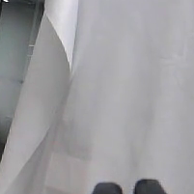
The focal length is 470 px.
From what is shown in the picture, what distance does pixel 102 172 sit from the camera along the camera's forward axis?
0.920m

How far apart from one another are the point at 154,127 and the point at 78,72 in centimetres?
21.8

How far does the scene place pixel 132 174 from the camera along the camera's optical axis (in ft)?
2.877

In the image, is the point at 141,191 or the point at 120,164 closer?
the point at 141,191

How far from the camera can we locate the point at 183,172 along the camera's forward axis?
819mm

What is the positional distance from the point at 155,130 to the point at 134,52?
0.532ft

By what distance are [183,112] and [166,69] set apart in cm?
8.9

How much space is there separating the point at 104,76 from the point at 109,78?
0.041 feet

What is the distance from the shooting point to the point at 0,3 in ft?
15.450

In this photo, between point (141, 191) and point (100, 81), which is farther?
point (100, 81)

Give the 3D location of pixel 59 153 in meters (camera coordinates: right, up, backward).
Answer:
(-0.078, -0.118, -0.985)

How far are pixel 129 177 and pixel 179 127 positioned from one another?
135 mm

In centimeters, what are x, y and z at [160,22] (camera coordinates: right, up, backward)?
(12.1, 14.0, -89.8)

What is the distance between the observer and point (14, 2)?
481.5 centimetres

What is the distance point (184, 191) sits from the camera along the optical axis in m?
0.812

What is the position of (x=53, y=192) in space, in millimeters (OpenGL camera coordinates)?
(-89, -197, -977)

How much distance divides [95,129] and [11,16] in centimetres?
404.8

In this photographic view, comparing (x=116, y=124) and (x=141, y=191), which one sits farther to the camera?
(x=116, y=124)

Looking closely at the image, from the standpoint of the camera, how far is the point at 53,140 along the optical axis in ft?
3.287

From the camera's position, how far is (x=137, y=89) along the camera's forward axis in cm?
90.2

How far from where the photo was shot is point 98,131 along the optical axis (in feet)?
3.072
